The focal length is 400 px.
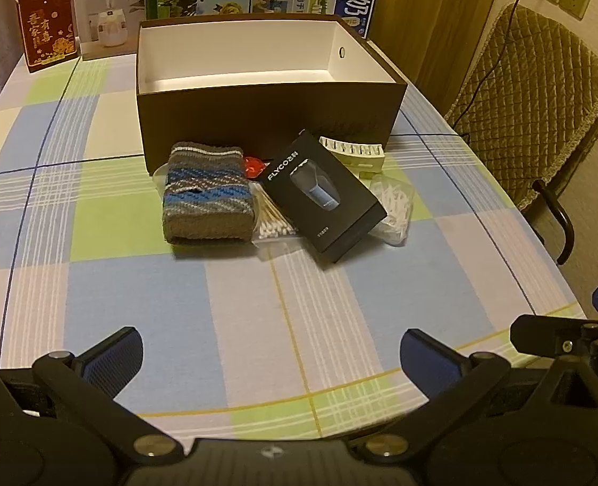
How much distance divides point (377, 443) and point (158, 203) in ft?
1.40

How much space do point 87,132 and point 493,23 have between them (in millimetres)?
1012

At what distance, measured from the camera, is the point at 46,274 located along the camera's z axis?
0.35m

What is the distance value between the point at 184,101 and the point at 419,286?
0.32 meters

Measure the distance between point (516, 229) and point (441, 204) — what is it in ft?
0.40

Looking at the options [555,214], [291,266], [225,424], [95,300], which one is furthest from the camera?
[555,214]

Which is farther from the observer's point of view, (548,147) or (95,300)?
(548,147)

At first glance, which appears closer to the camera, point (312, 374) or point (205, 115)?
point (312, 374)

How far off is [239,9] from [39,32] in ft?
1.26

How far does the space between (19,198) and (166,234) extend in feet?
0.76

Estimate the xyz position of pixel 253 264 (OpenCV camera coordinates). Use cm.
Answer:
(-4.6, 2.2, 40.6)

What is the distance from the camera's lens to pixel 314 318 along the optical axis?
376 millimetres

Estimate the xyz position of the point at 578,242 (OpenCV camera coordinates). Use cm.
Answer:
(73.8, 0.0, 86.5)

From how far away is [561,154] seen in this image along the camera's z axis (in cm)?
79.9

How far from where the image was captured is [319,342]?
36.1 centimetres

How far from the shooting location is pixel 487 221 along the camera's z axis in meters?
0.51

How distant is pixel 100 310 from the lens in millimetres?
338

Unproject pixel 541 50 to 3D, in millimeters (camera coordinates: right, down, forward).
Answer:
(607, -469, 767)

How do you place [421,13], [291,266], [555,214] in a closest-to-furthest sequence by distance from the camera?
[291,266], [555,214], [421,13]

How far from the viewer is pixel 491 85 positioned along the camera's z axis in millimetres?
949

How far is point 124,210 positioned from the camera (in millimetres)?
428

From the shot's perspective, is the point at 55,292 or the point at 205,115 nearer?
the point at 55,292

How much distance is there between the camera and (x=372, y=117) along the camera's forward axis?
507mm
